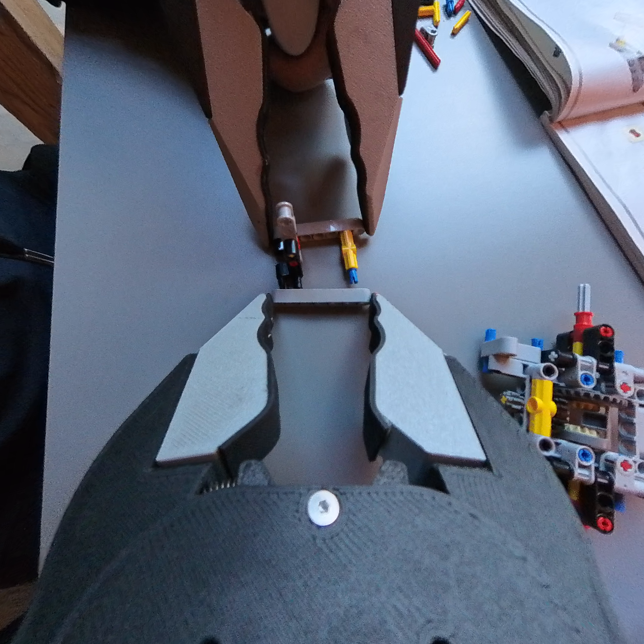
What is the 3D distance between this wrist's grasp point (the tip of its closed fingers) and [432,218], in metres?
0.09

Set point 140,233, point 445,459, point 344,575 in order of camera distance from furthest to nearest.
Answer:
point 140,233 > point 445,459 > point 344,575

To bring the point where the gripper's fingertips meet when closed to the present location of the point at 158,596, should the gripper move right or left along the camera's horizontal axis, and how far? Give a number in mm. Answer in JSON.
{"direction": "left", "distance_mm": 24}

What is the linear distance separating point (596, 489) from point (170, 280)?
228 millimetres

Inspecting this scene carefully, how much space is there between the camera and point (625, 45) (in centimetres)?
17.5

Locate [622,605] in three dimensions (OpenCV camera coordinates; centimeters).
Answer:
(13.5, 12.7, 12.1)

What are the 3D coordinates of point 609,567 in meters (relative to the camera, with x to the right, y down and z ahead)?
(0.133, 0.113, 0.125)

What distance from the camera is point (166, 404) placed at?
0.07 m

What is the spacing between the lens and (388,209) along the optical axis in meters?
0.17

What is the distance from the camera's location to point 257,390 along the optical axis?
0.08 m

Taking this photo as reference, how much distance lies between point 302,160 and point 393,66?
0.08 meters

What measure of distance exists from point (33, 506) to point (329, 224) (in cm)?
31.8

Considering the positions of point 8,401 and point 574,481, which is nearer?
point 574,481

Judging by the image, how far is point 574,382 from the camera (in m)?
0.12

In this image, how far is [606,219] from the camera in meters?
0.17

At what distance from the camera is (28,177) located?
0.30 meters

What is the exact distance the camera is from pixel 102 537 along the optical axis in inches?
1.93

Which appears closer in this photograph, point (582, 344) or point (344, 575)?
point (344, 575)

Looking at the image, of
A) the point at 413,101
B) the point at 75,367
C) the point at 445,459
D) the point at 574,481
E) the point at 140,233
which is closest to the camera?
the point at 445,459

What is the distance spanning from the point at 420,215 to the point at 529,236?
0.225ft

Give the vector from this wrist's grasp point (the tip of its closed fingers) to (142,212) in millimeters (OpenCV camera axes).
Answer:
(-113, -55, 18)

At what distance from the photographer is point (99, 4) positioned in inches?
8.52

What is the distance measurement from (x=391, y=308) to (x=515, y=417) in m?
0.08

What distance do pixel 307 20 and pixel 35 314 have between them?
0.26m

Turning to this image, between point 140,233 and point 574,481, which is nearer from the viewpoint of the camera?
point 574,481

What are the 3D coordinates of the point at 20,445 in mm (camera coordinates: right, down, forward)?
(-224, 92, 201)

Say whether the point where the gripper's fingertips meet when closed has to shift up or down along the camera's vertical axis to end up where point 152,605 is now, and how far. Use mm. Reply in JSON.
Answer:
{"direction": "down", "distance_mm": 55}
